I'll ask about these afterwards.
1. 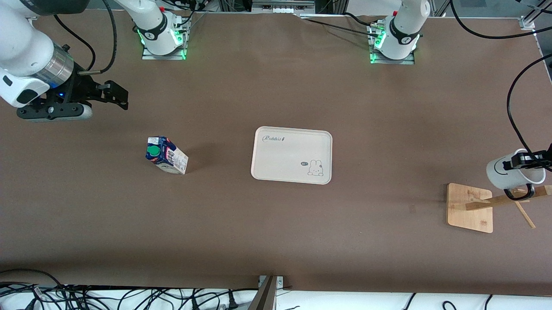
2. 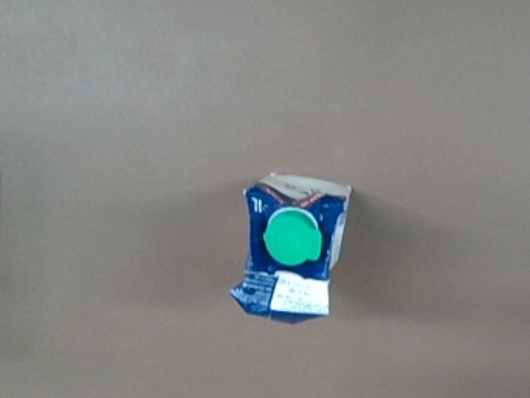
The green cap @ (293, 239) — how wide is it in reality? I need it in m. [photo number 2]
0.033 m
